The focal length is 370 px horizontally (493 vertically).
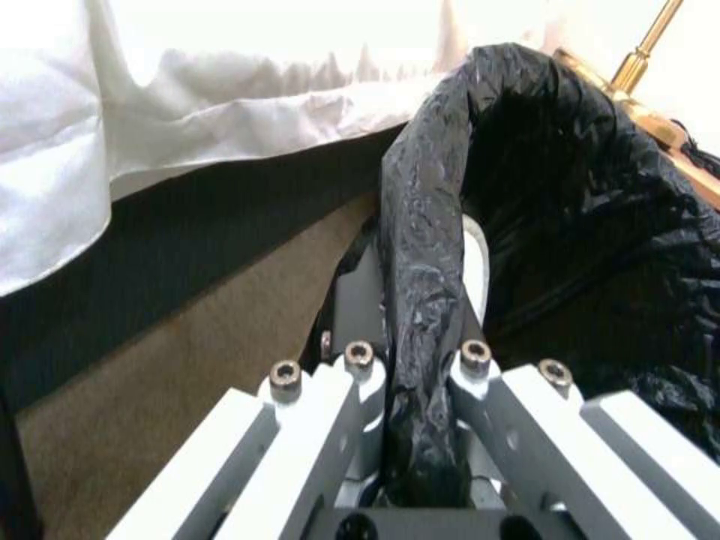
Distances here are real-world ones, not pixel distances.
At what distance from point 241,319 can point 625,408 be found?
0.594 meters

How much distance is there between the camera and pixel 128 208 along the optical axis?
246mm

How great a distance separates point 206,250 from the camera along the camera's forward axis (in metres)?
0.325

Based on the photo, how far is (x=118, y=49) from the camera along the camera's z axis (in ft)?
0.393

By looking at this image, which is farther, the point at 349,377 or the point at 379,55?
the point at 379,55

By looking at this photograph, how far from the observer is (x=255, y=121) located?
7.68 inches

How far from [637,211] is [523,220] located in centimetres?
5.6

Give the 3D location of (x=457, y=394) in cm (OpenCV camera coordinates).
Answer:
(2.5, 2.3, 8.9)

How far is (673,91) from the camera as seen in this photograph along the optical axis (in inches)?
29.45

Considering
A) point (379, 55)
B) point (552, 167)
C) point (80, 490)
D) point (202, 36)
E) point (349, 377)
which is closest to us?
point (349, 377)

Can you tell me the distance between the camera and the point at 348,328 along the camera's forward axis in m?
0.102

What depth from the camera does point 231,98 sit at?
0.171 meters

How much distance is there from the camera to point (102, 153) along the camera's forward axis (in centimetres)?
13.3

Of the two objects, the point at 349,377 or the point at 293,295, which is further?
the point at 293,295

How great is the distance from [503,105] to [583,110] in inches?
1.90

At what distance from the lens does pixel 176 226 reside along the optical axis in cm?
28.4

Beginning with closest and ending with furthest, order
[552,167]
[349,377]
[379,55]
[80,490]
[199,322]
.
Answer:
[349,377]
[552,167]
[379,55]
[80,490]
[199,322]

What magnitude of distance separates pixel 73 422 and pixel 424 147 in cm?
50.2

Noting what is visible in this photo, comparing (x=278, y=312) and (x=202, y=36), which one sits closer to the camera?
(x=202, y=36)

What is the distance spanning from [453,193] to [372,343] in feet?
0.164

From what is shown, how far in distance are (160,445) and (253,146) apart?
14.85 inches

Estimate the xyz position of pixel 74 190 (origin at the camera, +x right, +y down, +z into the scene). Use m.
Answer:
(-0.102, -0.021, 0.131)

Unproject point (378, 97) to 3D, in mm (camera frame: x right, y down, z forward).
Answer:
(18, -105, 300)
